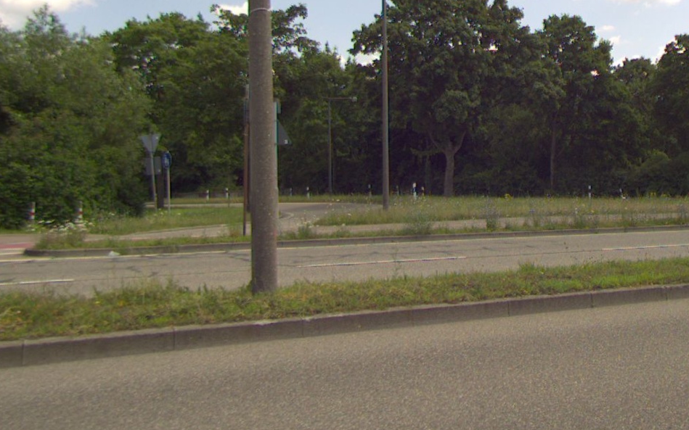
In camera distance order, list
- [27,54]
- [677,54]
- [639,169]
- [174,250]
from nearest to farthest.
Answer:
[174,250], [27,54], [677,54], [639,169]

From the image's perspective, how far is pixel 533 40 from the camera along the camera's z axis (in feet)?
144

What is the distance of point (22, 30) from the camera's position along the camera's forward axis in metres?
33.7

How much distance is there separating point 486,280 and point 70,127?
2592 centimetres

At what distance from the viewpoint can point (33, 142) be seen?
28425 mm

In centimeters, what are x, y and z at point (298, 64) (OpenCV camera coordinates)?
(-212, -700, 3521)

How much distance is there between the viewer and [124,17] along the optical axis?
176 ft

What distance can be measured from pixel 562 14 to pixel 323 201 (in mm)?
35701

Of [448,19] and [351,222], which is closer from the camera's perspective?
[351,222]

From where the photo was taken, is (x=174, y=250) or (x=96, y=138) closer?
(x=174, y=250)

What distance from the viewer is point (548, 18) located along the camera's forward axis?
5161 centimetres

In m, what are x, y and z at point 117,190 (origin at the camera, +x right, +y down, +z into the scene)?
(-10.85, -1.27, 37.72)

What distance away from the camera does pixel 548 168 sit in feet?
176

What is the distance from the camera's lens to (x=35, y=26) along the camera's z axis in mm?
33969

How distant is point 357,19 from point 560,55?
16.6 meters

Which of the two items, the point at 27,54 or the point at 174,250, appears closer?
the point at 174,250

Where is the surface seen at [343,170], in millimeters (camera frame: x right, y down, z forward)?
(169, -4174, 71088)

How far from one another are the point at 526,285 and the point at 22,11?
105 feet

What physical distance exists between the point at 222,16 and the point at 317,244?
82.9ft

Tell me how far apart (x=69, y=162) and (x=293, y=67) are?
10.1 metres

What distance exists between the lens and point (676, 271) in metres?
7.62

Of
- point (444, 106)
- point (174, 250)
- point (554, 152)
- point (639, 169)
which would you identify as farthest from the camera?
point (554, 152)

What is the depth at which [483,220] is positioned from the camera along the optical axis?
17168mm
